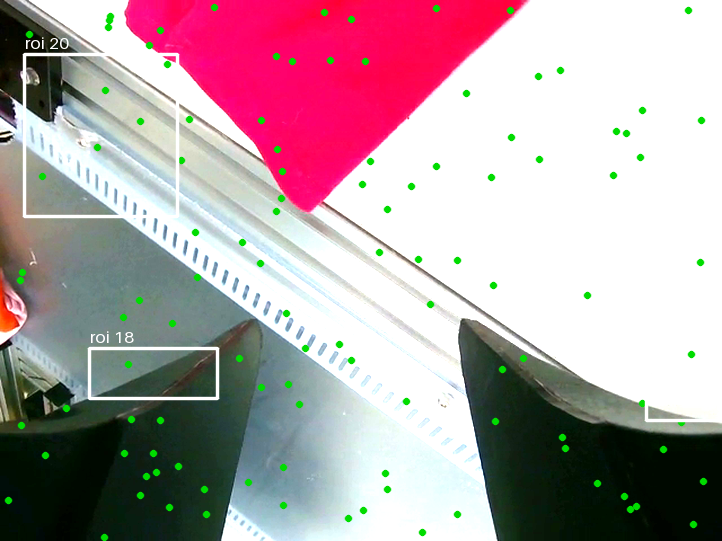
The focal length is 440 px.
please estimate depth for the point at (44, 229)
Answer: around 0.451 m
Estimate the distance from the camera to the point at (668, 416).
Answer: around 0.075 m
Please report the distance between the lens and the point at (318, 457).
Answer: around 0.419 m
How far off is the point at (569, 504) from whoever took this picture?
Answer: around 0.072 m
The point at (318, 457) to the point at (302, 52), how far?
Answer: around 0.346 m
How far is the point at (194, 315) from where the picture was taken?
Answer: around 0.401 m
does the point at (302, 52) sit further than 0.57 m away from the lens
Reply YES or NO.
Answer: NO
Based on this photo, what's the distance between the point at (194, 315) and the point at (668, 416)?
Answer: around 0.386 m
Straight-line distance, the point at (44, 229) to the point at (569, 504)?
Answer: around 0.532 m
